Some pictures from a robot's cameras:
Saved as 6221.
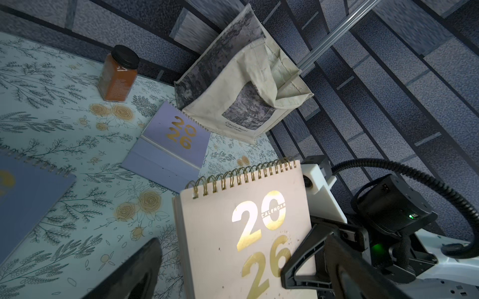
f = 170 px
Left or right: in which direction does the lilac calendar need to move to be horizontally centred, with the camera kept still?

right

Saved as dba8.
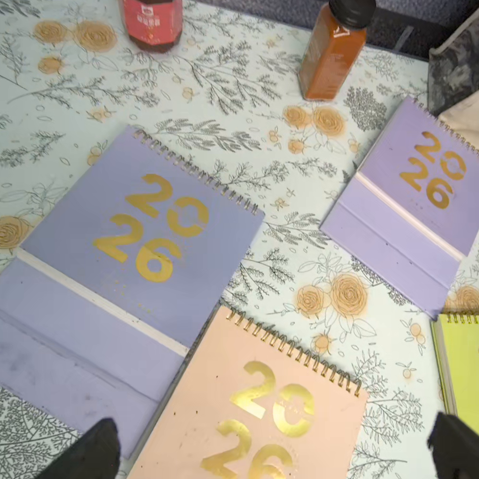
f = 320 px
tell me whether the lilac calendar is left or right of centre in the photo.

right

